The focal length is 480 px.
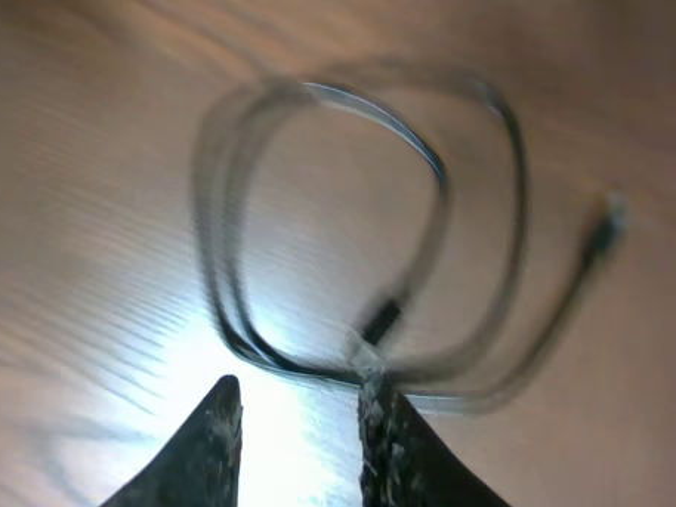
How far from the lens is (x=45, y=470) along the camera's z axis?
0.25m

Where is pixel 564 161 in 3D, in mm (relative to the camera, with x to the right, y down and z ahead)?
(98, -40, 219)

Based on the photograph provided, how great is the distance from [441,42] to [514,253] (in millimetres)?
100

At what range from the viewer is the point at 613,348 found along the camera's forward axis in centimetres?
22.7

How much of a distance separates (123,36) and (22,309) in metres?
0.15

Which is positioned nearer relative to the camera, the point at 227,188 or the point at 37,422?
the point at 227,188

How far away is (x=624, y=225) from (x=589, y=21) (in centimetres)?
8.8

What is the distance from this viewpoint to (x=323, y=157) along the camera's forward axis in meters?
0.23

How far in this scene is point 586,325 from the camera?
226mm

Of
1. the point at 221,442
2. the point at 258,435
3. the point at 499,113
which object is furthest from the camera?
the point at 258,435

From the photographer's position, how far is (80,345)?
24.3cm

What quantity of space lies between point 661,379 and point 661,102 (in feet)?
0.40

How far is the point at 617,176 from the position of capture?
21.8 cm

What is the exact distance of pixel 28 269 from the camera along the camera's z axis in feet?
0.79

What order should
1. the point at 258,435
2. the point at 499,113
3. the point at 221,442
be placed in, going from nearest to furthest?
the point at 221,442 → the point at 499,113 → the point at 258,435

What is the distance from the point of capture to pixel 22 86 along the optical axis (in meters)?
0.23

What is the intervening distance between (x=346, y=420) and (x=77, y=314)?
150mm

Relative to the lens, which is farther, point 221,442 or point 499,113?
point 499,113

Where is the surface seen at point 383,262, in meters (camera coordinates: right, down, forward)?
(0.021, 0.004, 0.228)

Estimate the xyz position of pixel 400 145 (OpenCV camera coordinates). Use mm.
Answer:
(28, -49, 222)

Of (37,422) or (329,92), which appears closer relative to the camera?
(329,92)

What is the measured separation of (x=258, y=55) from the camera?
22.1 cm

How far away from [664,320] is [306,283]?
0.16 m
